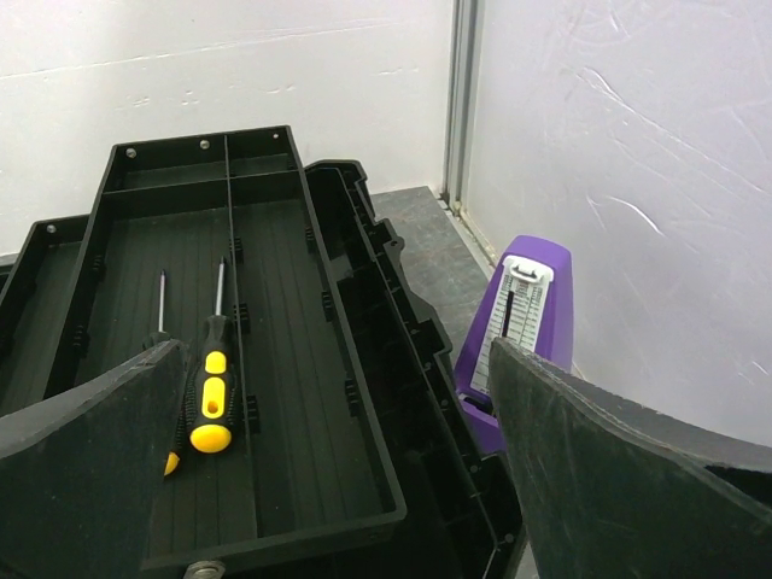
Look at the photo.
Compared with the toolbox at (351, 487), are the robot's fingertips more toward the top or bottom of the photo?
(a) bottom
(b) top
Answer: b
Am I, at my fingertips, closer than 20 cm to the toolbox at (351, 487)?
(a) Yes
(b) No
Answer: a
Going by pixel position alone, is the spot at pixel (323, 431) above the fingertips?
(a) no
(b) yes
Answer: a
